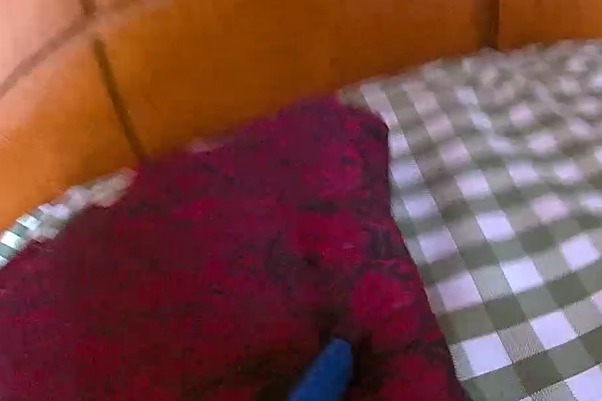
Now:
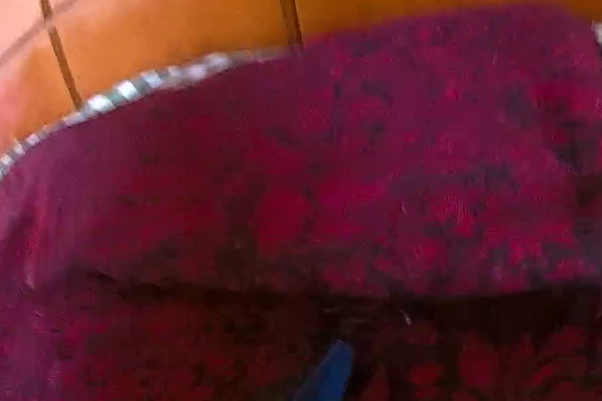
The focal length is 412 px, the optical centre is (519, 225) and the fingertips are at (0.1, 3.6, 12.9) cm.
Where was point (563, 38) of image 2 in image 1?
[328, 153]
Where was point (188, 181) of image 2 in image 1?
[41, 370]
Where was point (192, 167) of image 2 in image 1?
[41, 354]
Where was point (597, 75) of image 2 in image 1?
[359, 197]
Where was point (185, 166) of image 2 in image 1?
[37, 354]
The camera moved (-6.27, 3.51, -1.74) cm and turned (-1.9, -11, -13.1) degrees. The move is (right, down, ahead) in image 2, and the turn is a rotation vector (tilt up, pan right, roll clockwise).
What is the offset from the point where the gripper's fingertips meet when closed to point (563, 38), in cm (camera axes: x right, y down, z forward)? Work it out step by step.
In image 1: (328, 153)
Lens distortion: too large to triangulate
Estimated depth ≈ 18.7 cm
Right of the camera ≈ 2.2 cm
Down from the camera ≈ -9.2 cm
From the fingertips = (right, down, depth) − fingertips = (2.2, -9.2, 18.7) − (0.1, 3.6, 12.9) = (2.1, -12.8, 5.8) cm
If I closed now, would that point be between the fingertips? no
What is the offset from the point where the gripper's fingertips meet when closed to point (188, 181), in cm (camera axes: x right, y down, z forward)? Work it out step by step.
In image 1: (41, 370)
Lens distortion: too large to triangulate
Estimated depth ≈ 13.9 cm
Right of the camera ≈ -14.8 cm
Down from the camera ≈ -2.0 cm
From the fingertips = (right, down, depth) − fingertips = (-14.8, -2.0, 13.9) − (0.1, 3.6, 12.9) = (-14.9, -5.6, 1.0) cm
If I closed now, would that point be between the fingertips? no
